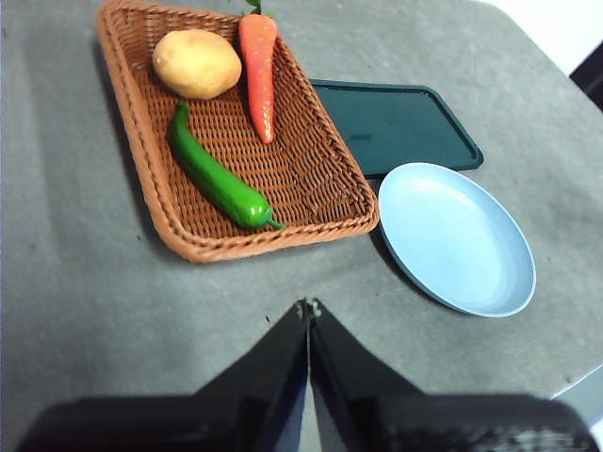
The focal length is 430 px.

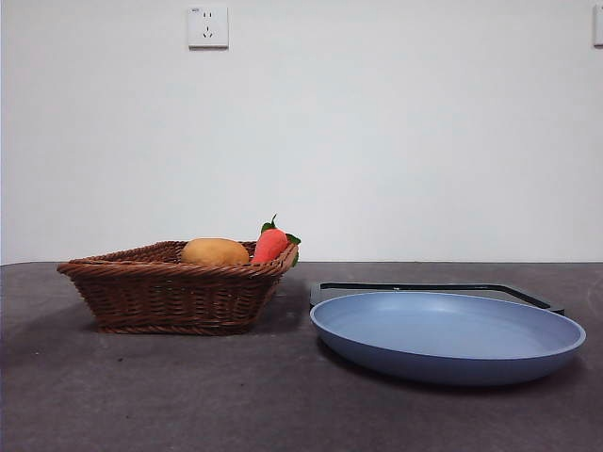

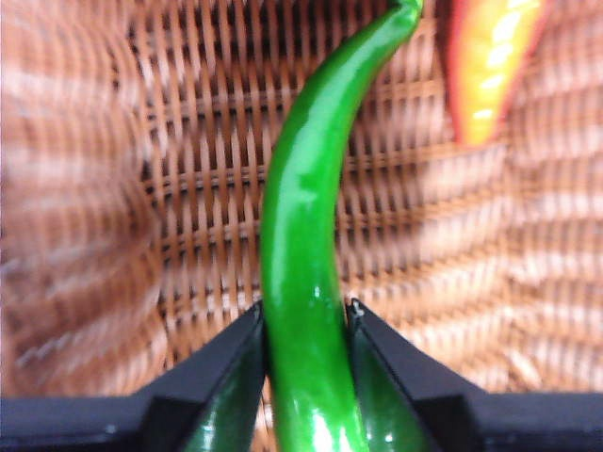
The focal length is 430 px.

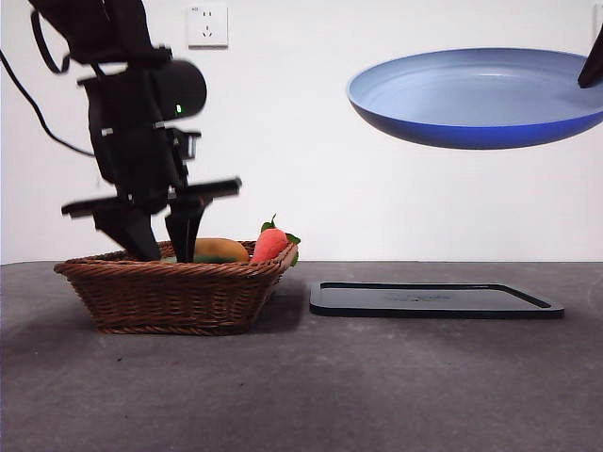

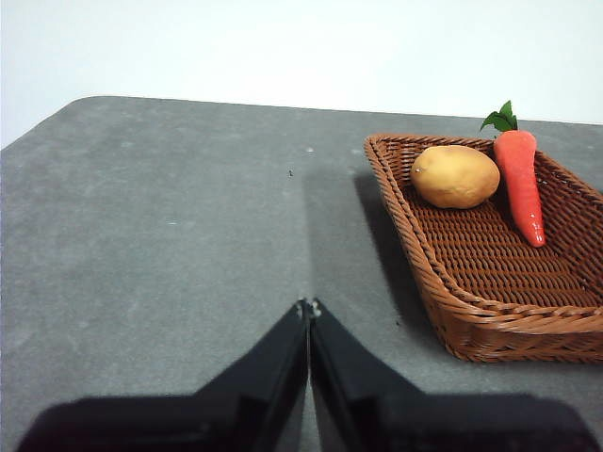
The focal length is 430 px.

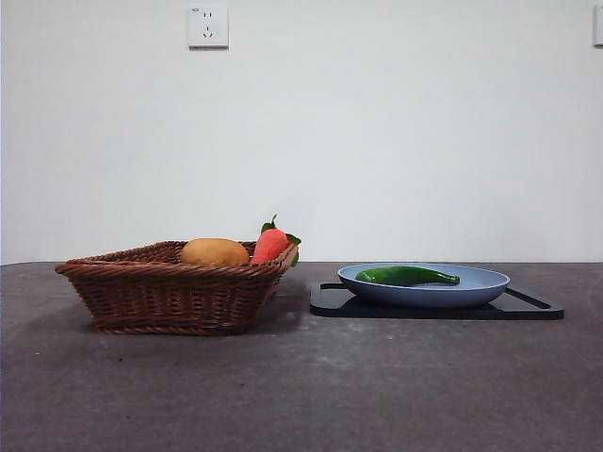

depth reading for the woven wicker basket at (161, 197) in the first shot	304 millimetres
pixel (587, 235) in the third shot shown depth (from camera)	144 millimetres
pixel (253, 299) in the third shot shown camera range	162 millimetres
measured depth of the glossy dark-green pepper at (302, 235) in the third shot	101 millimetres
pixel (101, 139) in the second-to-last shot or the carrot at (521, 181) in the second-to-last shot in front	The carrot at (521, 181) in the second-to-last shot
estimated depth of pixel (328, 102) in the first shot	554 millimetres
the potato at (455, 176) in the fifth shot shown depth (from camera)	398 millimetres
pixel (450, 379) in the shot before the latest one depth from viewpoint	269 millimetres
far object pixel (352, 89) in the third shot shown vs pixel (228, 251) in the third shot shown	Pixel (228, 251) in the third shot shown
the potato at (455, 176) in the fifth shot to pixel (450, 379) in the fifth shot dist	197 millimetres
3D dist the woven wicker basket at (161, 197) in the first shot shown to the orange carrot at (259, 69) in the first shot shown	208 millimetres
